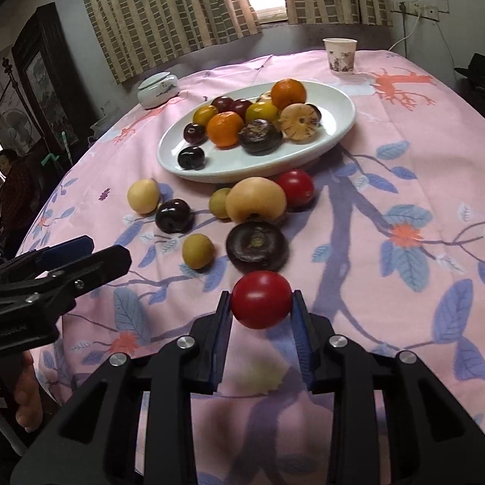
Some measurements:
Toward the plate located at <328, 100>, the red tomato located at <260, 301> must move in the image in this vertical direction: up.
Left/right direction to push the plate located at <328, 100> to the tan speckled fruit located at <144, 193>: left.
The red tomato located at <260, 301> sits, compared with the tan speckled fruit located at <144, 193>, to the right in the photo.
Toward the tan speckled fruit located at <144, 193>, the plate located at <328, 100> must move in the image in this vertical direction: down.
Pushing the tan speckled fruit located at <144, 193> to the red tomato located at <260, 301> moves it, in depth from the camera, closer
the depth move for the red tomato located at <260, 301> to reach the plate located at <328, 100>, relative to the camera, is farther
